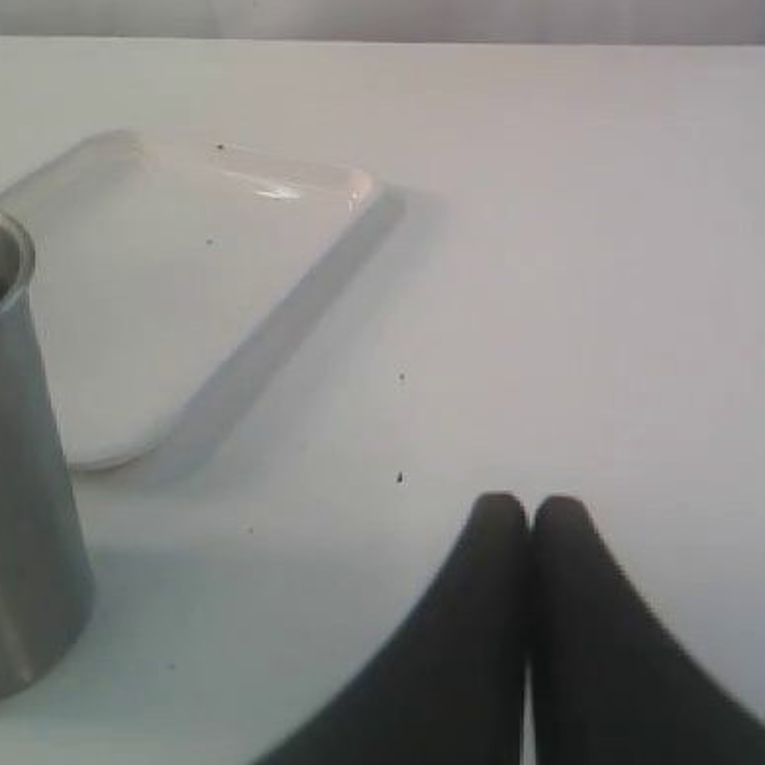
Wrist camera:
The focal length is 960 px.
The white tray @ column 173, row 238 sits 420 millimetres from the gripper's fingertips.
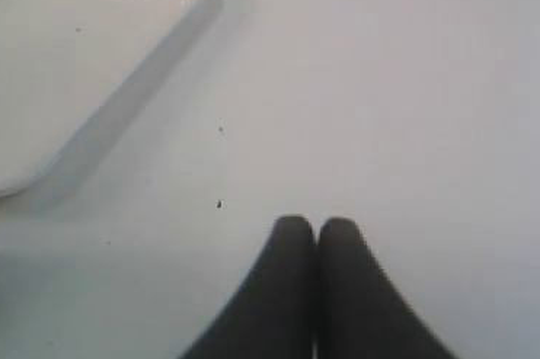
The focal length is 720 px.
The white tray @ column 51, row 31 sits 414 millimetres from the gripper's fingertips.
